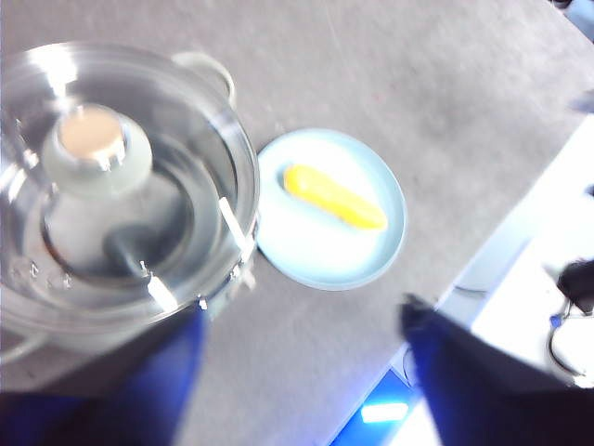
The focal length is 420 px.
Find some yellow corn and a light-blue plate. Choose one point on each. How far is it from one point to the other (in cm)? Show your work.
Yellow corn: at (334, 195), depth ≈ 49.1 cm
Light-blue plate: at (306, 250), depth ≈ 48.8 cm
Offset in the image plane ≈ 7.2 cm
Depth offset = 49.1 − 48.8 = 0.3 cm
Total distance = √(offset in the image plane² + depth offset²) = √(7.2² + 0.3²) = 7.2 cm
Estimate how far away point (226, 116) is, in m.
0.38
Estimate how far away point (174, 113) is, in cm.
39.6
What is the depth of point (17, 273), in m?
0.31
